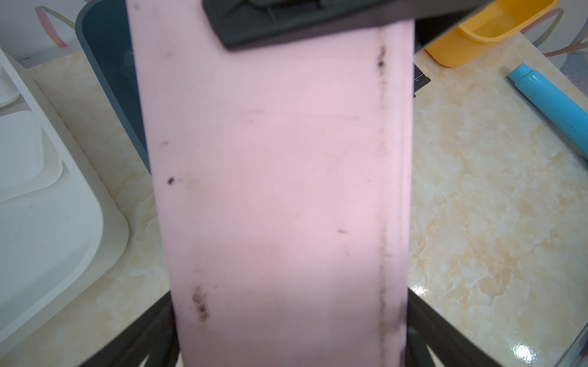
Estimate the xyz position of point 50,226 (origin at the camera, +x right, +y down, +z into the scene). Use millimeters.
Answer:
(-289, 53, 247)

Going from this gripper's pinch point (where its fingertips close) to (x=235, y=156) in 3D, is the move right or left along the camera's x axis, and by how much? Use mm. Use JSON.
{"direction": "left", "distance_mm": 17}

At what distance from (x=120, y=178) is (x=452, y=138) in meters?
0.504

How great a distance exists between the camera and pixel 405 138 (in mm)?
62

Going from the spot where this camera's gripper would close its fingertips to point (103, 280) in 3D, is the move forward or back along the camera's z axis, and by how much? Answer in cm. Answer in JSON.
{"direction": "forward", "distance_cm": 14.5}

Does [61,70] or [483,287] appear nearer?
[483,287]

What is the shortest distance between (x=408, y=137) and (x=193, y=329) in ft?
0.311

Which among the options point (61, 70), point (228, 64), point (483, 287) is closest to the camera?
point (228, 64)

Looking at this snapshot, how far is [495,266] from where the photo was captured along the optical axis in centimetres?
28.9

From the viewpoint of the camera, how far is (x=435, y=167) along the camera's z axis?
0.323m

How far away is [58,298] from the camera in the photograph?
0.181m

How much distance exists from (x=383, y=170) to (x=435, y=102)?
1.279 ft

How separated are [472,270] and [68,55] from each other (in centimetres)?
66.8

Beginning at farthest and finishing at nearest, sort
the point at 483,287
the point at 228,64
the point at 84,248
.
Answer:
1. the point at 483,287
2. the point at 84,248
3. the point at 228,64

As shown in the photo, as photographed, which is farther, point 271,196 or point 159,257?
point 159,257

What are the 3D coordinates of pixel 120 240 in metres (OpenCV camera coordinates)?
(-0.187, 0.063, 0.225)

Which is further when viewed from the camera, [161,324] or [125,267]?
[125,267]

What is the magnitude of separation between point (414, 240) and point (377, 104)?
0.952ft

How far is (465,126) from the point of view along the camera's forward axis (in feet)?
1.152

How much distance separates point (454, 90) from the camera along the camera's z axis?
0.370 m

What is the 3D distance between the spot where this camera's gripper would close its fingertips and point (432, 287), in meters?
0.272

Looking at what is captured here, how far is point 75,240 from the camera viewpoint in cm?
24.6

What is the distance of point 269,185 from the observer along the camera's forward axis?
64 millimetres

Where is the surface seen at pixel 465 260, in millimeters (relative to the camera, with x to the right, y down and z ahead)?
(244, 107, 288)

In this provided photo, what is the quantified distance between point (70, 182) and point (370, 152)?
0.366m

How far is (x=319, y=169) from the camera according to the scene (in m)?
0.063

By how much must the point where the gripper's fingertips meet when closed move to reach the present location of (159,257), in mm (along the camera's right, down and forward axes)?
(-162, 41, 157)
